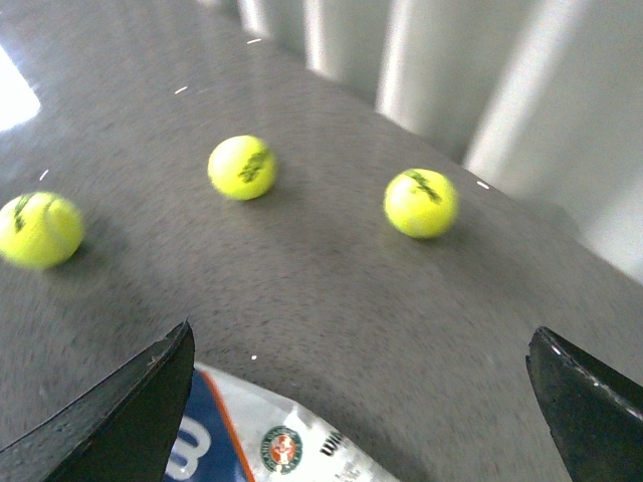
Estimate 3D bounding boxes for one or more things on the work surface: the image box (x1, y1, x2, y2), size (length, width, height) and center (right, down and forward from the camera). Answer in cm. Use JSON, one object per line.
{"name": "yellow tennis ball", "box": [384, 169, 458, 238], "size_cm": [6.8, 4.1, 6.6], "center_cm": [9.7, -3.0, 39.6]}
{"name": "yellow tennis ball", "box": [208, 136, 276, 200], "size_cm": [6.9, 4.7, 6.2], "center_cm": [-8.2, -7.0, 43.0]}

